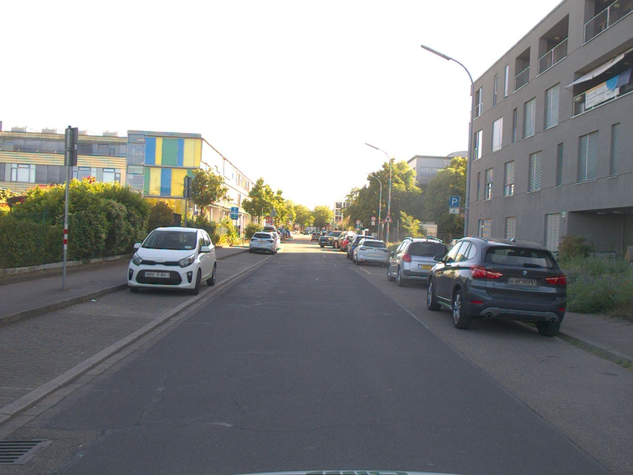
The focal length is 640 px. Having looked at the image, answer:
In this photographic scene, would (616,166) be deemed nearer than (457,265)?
No

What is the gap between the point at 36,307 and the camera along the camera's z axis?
34.5 ft

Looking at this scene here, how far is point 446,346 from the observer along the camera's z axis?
30.8ft

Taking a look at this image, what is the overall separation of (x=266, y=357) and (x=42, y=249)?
396 inches

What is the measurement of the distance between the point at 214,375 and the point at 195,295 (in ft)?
26.5

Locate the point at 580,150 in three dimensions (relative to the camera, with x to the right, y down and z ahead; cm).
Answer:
(1454, -458, 3497)

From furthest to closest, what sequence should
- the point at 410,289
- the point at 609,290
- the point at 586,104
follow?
the point at 586,104 > the point at 410,289 > the point at 609,290

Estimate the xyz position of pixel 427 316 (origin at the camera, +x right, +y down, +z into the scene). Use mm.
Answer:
(2249, 1510, 12878)

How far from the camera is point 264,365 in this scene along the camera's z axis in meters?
7.63

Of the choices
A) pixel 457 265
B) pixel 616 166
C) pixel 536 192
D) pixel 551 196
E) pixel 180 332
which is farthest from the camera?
pixel 536 192

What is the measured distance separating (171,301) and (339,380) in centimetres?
748

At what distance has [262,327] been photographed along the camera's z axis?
35.1 feet

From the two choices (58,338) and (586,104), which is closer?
(58,338)

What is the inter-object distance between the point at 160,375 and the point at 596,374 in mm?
5358

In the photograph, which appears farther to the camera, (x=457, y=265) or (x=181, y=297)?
(x=181, y=297)

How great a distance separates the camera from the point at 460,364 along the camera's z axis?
812 cm

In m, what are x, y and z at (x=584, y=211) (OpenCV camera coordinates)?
(15.15, -1.41, 35.95)

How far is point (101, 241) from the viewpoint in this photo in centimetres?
1970

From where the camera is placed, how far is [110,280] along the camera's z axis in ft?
53.2

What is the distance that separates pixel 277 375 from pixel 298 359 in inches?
40.5

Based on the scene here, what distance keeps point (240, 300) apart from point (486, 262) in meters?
6.03

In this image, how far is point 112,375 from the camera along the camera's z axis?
709 centimetres

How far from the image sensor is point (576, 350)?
32.3 ft
